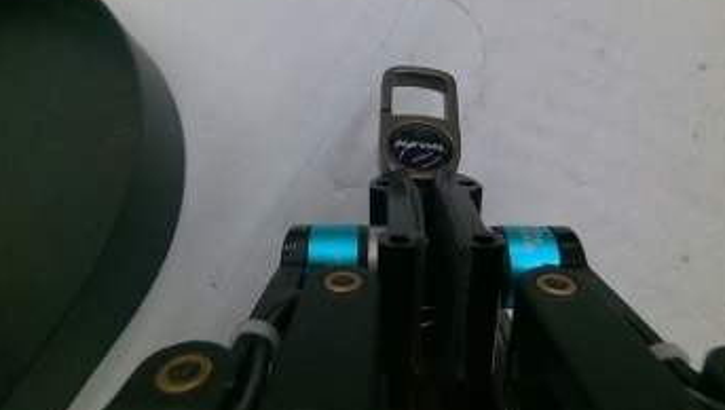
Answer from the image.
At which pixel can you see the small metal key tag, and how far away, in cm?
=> [419, 129], 12 cm
